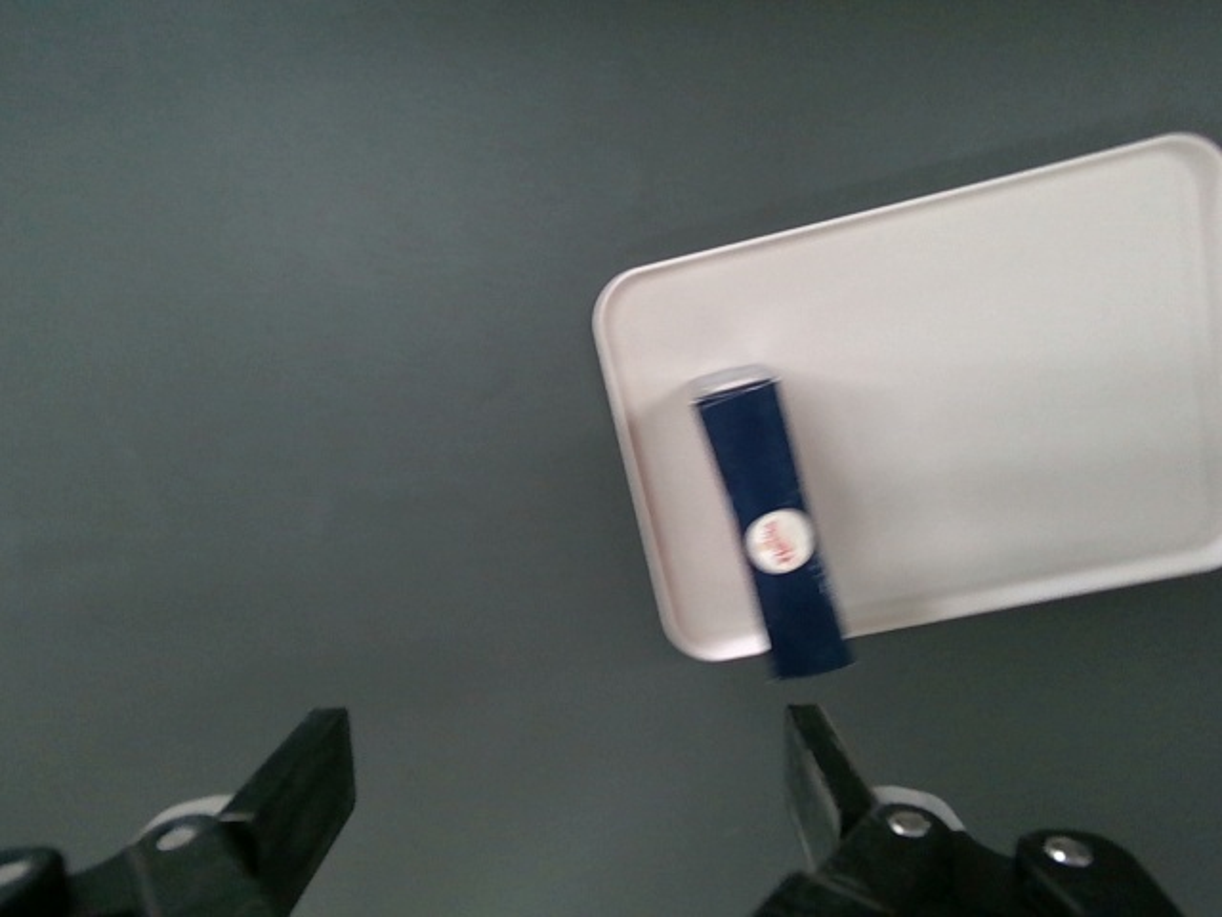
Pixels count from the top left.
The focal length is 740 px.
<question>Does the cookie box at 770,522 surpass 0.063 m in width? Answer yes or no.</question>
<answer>no</answer>
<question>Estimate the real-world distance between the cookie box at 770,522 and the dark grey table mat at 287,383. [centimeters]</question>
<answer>30.6 cm</answer>
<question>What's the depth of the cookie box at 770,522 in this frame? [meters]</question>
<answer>0.383 m</answer>
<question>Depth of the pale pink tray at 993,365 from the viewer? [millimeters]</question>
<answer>436 mm</answer>
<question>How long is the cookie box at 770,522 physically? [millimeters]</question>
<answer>178 mm</answer>
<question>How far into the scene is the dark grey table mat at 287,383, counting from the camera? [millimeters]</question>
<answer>460 mm</answer>
